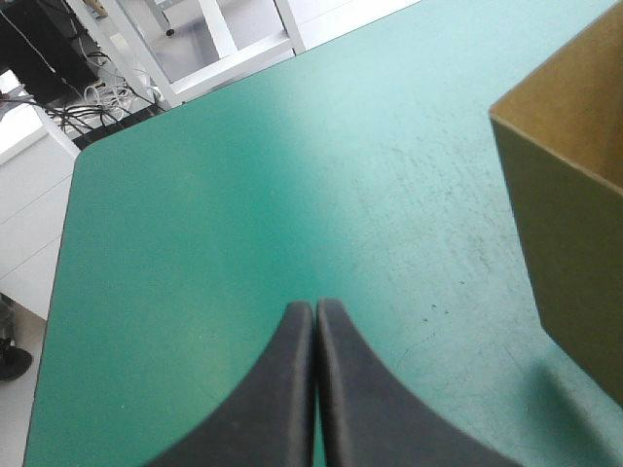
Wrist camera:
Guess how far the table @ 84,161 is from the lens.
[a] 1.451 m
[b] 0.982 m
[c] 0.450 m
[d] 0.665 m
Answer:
[d]
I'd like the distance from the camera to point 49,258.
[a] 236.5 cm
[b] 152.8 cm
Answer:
[b]
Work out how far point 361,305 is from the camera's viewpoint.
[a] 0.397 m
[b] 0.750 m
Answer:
[a]
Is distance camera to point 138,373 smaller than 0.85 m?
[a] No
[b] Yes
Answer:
[b]
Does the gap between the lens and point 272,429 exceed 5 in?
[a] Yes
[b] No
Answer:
[b]
